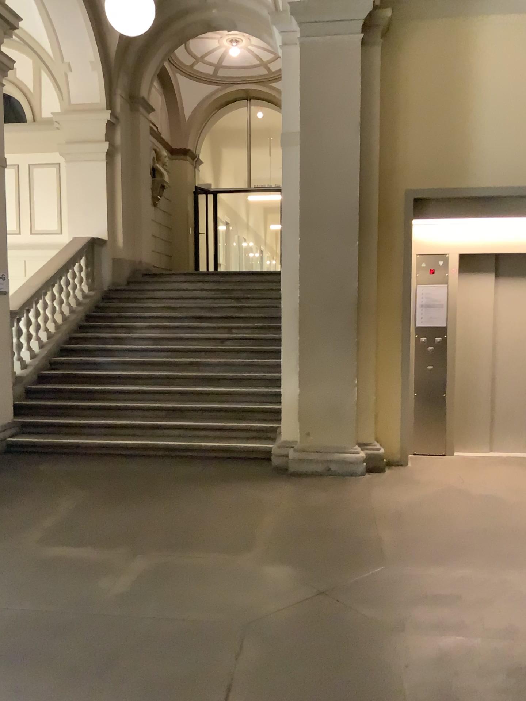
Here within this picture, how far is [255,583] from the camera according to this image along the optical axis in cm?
328

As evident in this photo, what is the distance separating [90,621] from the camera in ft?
9.48

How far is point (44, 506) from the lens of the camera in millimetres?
4453

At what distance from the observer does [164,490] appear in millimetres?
4883

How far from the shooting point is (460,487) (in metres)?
4.93

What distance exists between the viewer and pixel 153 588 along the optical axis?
10.6ft

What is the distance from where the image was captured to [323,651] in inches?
104

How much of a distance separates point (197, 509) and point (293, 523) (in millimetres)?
765

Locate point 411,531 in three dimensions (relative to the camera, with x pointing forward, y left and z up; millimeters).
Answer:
(4000, -1021, -1291)

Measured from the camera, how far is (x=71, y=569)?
11.3ft

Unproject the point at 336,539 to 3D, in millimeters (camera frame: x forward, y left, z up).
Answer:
(3883, -499, -1307)

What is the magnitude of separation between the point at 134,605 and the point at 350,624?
3.66 feet

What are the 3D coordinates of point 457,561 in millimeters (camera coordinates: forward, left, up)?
(3539, -1185, -1324)

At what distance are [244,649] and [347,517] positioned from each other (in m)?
1.76

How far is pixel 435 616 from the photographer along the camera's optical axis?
115 inches
